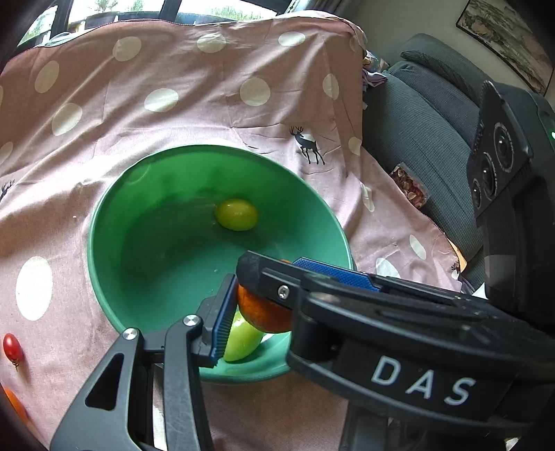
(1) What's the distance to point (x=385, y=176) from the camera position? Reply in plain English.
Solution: Point (x=385, y=176) is at a depth of 49.3 centimeters.
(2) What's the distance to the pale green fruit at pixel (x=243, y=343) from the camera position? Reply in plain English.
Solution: The pale green fruit at pixel (x=243, y=343) is at a depth of 14.1 centimeters.
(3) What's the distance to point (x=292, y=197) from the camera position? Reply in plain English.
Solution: Point (x=292, y=197) is at a depth of 22.2 centimeters.
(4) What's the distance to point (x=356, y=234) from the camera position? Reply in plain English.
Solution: Point (x=356, y=234) is at a depth of 33.3 centimeters.
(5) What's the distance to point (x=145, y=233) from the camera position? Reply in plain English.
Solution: Point (x=145, y=233) is at a depth of 17.4 centimeters.
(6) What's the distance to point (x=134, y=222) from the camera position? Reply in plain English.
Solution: Point (x=134, y=222) is at a depth of 16.1 centimeters.
